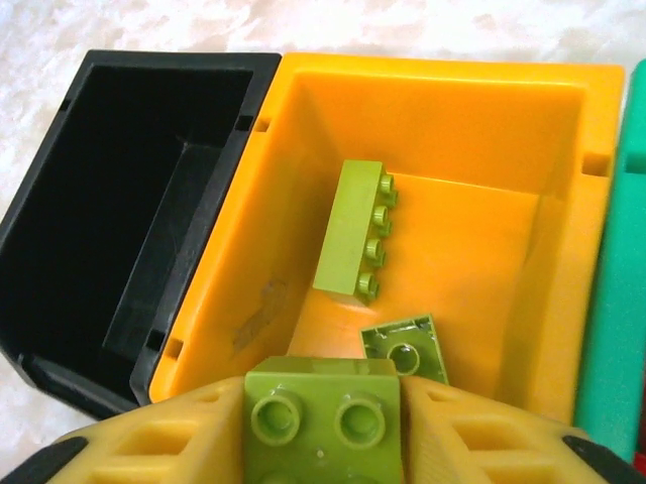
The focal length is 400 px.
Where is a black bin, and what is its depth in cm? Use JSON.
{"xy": [61, 192], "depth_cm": 20.3}
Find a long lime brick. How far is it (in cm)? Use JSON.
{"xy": [355, 227], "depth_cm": 17.8}
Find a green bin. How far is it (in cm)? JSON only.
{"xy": [621, 303], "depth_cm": 9.8}
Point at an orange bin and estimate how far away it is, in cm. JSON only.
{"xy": [434, 101], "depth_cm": 14.6}
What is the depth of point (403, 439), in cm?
8.6
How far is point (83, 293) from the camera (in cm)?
22.3
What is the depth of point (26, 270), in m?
0.193
